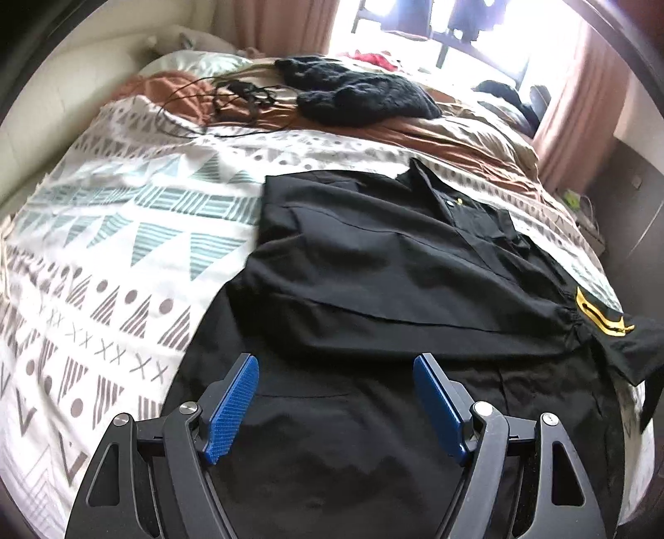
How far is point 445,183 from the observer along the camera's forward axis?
0.459 meters

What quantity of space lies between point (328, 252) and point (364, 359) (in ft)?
0.325

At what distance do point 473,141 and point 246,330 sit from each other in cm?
83.5

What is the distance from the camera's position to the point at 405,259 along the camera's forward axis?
0.254m

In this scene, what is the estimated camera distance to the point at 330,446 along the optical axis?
132 millimetres

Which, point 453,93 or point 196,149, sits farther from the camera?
point 453,93

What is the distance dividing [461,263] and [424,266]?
0.161ft

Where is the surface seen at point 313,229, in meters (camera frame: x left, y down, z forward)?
(0.019, -0.057, 0.238)

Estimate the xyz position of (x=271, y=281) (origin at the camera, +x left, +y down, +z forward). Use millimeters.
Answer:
(48, -5, 192)

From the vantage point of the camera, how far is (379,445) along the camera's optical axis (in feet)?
0.450

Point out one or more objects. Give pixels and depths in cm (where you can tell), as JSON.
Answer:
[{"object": "bedside cabinet", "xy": [622, 195]}, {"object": "large black shirt", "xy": [399, 265], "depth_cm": 24.7}, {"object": "patterned bedspread", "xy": [116, 232]}, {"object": "black fuzzy garment", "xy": [357, 95], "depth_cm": 47.3}, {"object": "rust-brown sheet", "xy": [436, 129], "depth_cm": 58.6}]

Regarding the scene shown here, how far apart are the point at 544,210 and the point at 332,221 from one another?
676mm

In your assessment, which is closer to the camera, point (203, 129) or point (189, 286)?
point (189, 286)

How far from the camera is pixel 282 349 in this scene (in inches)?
6.79

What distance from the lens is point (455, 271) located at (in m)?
0.251

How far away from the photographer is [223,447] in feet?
0.204

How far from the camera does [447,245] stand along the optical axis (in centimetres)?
28.9
